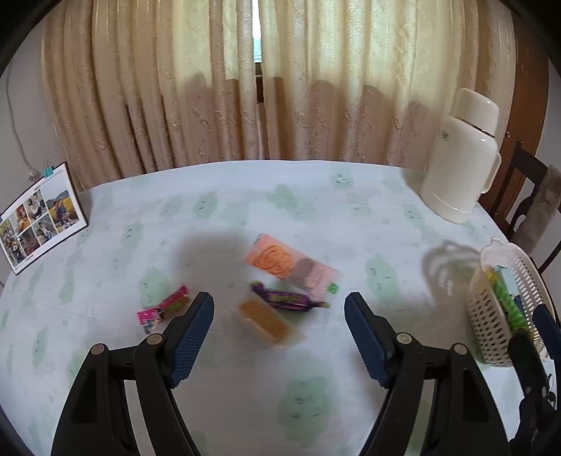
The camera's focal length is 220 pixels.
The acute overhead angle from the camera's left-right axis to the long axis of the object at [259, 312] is 40 deg.
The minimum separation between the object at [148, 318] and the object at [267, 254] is 7.5 centimeters.
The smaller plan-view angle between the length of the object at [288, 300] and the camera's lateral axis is 21 deg.
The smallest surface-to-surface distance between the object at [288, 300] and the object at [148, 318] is 6.9 centimeters.
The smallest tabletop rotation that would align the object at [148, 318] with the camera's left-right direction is 42 deg.
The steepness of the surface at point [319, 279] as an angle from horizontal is 10 deg.
